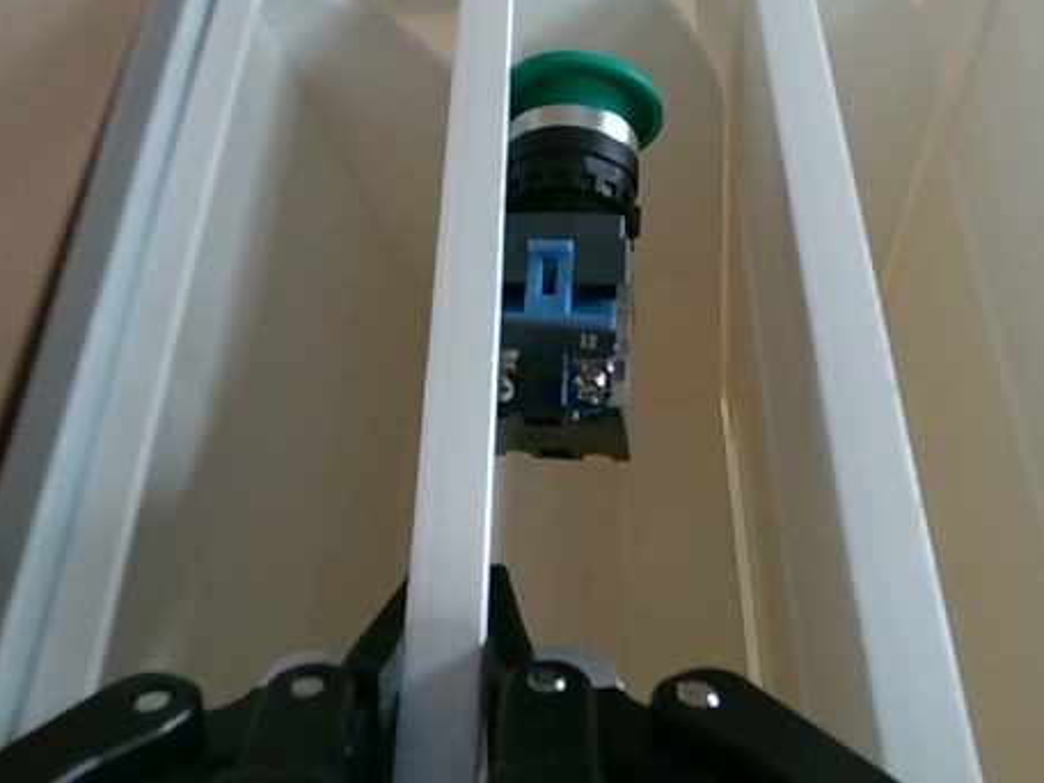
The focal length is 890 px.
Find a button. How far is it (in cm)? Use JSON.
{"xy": [575, 285], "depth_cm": 16.4}
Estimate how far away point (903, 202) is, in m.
0.298
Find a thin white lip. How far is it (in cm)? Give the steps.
Position in the image: (459, 410)
Edge pixels: (425, 356), (499, 360)
Size in the image = √((499 − 425)² + (360 − 356)²) = 74 px
Actual size ≈ 1.2 cm
Depth = focal length × actual size / size in the image = 890 × 1.2 / 74 = 14.4 cm
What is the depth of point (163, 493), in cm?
16.7
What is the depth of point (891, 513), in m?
0.131
